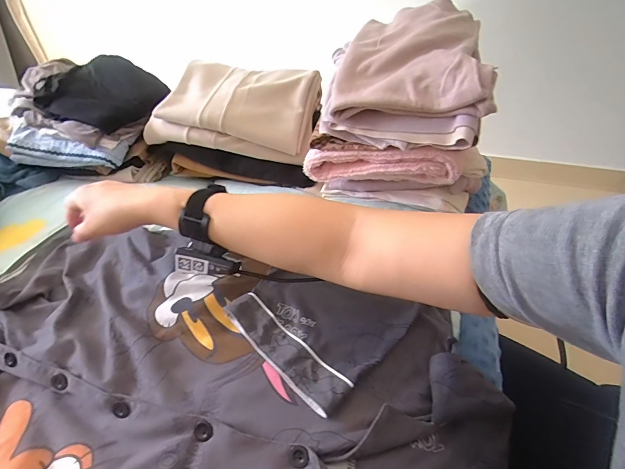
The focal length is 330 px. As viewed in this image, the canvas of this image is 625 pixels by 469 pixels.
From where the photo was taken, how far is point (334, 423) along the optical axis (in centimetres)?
31.1

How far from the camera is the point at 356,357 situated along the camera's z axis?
361mm

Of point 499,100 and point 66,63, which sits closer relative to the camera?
point 66,63

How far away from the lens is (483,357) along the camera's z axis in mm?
402

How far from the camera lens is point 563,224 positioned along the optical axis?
20.2cm

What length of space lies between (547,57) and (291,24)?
899 millimetres

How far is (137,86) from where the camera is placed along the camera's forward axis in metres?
0.65

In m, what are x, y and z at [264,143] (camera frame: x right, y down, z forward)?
(-0.083, -0.159, 0.584)

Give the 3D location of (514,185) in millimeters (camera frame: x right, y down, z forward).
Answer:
(883, -216, 1438)

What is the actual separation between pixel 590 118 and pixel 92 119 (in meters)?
1.48

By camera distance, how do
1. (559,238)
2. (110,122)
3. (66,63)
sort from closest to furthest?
(559,238), (110,122), (66,63)

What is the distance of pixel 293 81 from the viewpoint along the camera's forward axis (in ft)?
2.02

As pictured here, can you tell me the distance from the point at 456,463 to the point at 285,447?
0.518 feet

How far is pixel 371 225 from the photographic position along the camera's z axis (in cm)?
30.0

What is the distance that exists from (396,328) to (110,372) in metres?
0.31

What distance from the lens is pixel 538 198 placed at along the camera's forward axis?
1.44 meters

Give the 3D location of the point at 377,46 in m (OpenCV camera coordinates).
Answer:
(0.101, -0.292, 0.515)

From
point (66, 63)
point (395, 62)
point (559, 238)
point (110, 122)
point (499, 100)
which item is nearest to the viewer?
point (559, 238)

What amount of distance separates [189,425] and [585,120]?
148.1 cm

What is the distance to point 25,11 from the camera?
5.391 ft

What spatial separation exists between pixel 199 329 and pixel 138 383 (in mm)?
78

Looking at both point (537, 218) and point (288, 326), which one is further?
point (288, 326)
